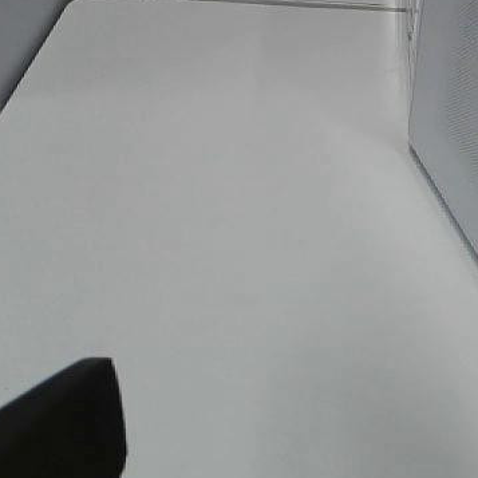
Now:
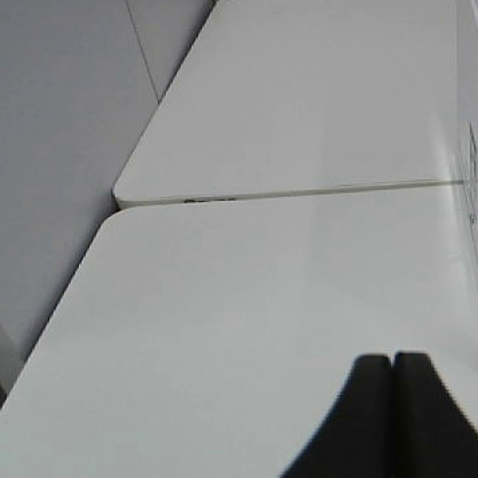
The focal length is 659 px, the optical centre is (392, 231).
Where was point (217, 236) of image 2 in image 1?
[178, 28]
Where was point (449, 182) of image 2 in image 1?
[393, 9]
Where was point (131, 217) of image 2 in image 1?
[94, 3]
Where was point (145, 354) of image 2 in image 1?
[113, 114]
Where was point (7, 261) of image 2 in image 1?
out of view
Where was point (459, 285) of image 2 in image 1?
[392, 90]
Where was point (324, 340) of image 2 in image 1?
[273, 119]
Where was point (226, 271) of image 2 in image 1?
[186, 58]
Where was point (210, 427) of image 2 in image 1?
[173, 171]
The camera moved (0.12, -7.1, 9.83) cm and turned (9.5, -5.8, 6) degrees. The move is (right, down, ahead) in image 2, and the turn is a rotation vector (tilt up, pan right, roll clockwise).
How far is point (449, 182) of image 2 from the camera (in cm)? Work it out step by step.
Same point in image 1: (393, 9)
Lens distortion: small
Corrected for the turn = (393, 9) rotated by (-9.5, 5.8, -6) degrees = (442, 122)
Disparity in y = 122 - 182 = -60 px
Pixels from centre = 122 - 231 = -109 px
Depth = (focal length × move down - pixels from centre × move ahead) / disparity = (659 × (-7.1) - (-109) × 9.83) / (-60) = (-4678.9 - (-1071.47)) / (-60) = -3607.43 / (-60) = 60.1 cm
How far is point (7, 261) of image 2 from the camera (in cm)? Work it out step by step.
Same point in image 1: out of view, so can't triangulate
Depth ≈ 49.0 cm
